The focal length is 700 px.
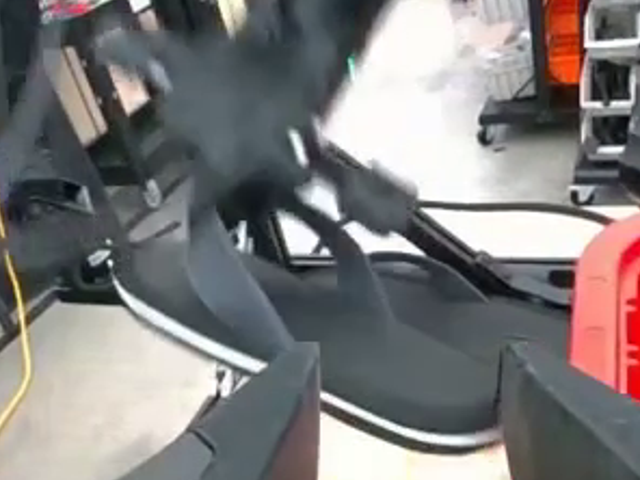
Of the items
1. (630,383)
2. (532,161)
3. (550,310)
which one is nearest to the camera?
(630,383)

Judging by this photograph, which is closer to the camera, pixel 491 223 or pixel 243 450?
pixel 243 450

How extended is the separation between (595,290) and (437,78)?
320.0 centimetres

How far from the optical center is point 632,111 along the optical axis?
2.00 metres

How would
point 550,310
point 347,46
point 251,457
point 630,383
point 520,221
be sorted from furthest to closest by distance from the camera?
point 520,221 → point 550,310 → point 347,46 → point 630,383 → point 251,457

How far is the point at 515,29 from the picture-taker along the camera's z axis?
2560 millimetres

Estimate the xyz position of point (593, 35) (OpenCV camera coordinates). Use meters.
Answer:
(0.784, -0.584, 1.975)

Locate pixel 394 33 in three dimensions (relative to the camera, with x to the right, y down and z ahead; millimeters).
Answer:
(453, -1239, 4193)

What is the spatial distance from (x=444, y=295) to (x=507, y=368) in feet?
1.52

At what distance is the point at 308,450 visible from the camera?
0.288 feet

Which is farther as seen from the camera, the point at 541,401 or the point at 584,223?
the point at 584,223

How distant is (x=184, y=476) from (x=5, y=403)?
87.37 inches

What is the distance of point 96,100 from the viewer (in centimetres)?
268.4

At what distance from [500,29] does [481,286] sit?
2.29 meters

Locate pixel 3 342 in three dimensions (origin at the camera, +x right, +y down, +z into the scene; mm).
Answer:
(-1046, 341, 2326)

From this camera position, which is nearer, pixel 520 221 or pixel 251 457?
pixel 251 457

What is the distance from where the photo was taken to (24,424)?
193.5cm

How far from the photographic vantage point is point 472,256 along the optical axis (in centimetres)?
55.7

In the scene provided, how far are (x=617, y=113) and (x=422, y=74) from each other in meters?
1.52

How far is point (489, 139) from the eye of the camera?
2.65 meters

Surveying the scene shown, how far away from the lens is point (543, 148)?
246.9cm

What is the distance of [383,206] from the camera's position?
0.34 meters

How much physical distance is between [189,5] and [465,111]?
254.4 centimetres
